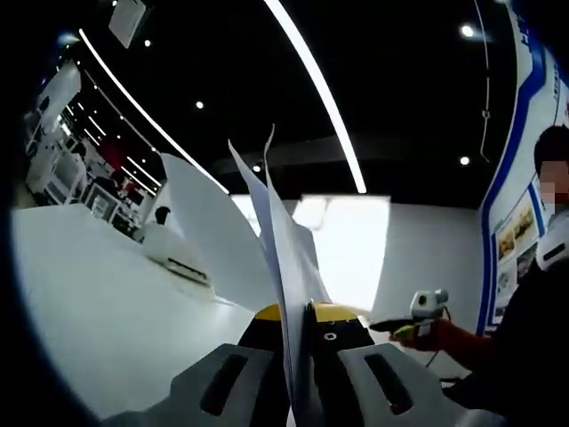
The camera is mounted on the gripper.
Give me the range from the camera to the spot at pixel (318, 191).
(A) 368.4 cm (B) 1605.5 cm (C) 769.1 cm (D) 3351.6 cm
A
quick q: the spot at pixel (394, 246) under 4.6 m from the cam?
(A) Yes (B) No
A
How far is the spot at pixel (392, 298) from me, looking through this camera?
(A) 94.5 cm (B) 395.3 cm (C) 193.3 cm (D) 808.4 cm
C
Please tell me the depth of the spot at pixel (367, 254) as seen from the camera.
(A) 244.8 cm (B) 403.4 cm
A
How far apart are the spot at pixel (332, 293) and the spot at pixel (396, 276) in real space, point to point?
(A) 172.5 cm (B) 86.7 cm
B
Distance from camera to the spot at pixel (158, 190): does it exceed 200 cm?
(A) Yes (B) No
A
